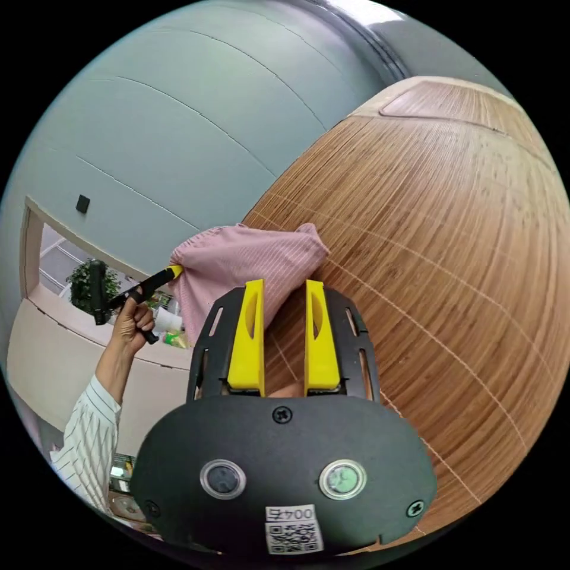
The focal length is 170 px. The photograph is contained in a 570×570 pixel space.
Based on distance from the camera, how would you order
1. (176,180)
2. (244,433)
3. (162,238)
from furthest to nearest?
(162,238) > (176,180) > (244,433)

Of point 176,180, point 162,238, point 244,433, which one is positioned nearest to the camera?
point 244,433

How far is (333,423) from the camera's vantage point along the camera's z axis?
4.2cm

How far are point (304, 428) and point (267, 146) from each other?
4.421 ft

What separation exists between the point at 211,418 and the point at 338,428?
4.2 centimetres

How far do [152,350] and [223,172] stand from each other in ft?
6.098

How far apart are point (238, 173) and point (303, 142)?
1.848ft

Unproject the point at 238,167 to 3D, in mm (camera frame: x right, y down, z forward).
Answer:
(-329, -815, 900)

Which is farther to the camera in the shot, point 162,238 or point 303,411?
point 162,238

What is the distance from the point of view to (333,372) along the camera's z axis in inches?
2.54

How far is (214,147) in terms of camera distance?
2.475 feet

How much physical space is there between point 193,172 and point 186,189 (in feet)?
0.380

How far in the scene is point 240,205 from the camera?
1.049 meters

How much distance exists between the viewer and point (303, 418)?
0.044m

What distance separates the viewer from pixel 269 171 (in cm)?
100.1

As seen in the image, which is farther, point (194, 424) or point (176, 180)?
point (176, 180)

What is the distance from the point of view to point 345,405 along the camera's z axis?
0.153ft

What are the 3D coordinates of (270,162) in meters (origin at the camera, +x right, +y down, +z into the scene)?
(-0.126, -0.897, 0.965)

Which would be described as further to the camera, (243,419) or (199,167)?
(199,167)

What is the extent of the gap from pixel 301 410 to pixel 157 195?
4.105ft

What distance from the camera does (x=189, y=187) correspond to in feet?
2.710

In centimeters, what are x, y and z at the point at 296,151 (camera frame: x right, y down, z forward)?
(6.2, -103.1, 98.7)

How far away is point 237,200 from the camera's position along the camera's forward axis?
101.8 centimetres
